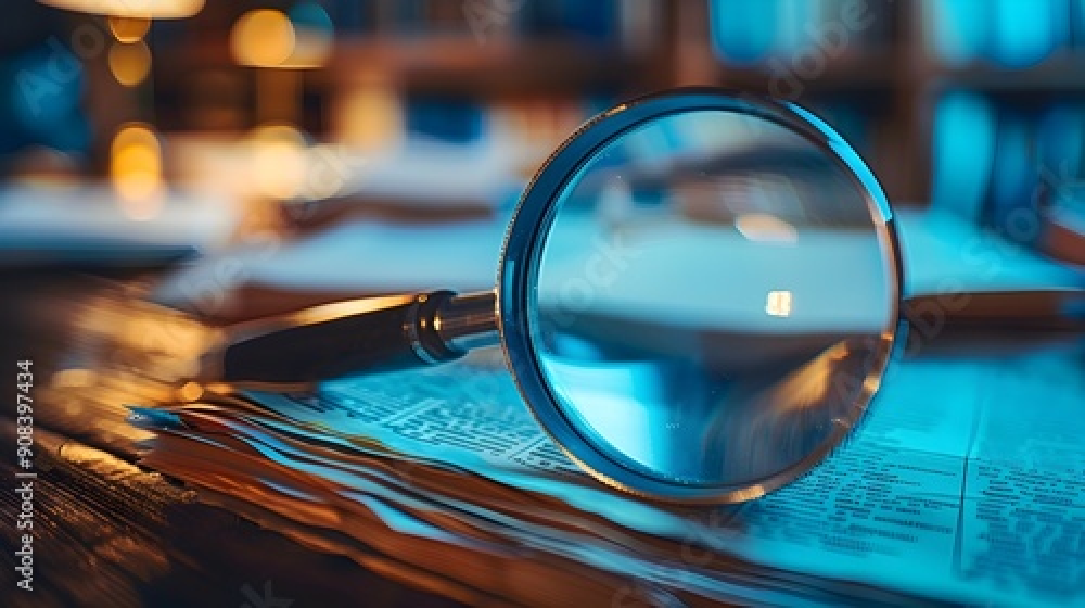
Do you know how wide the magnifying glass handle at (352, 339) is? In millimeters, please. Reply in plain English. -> The span of the magnifying glass handle at (352, 339) from edge to edge is 15 mm.
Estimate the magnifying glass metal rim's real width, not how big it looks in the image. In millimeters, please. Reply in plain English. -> To fit around the magnifying glass metal rim, the fingers should spread 75 mm.
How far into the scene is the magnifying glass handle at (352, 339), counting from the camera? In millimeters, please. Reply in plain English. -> From the lens, the magnifying glass handle at (352, 339) is about 353 mm away.
